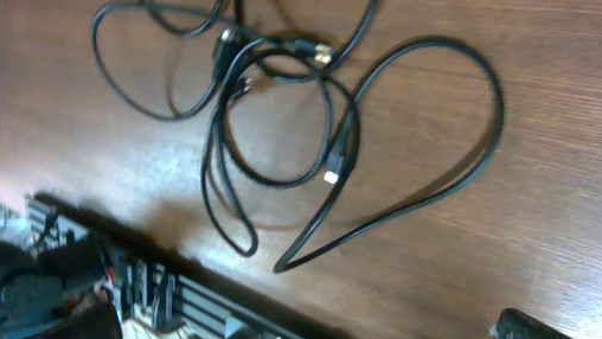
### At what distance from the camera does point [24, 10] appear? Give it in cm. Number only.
55

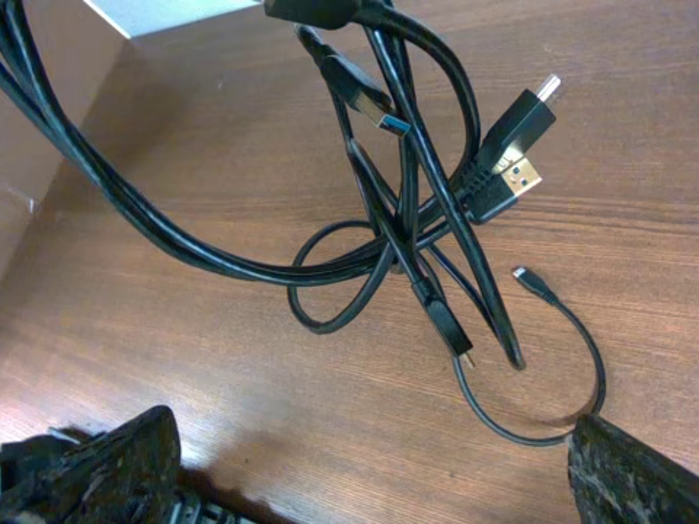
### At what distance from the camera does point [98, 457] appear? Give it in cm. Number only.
7

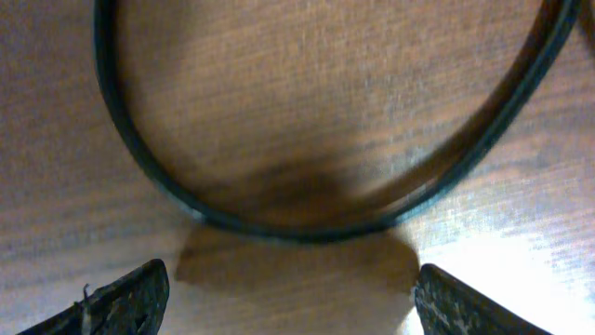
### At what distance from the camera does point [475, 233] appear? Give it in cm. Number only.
10

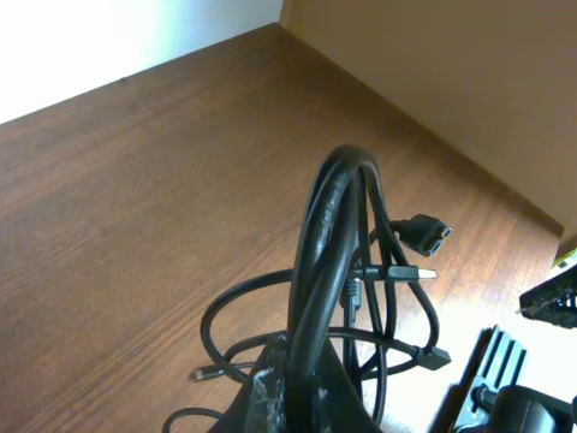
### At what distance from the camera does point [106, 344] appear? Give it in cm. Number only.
45

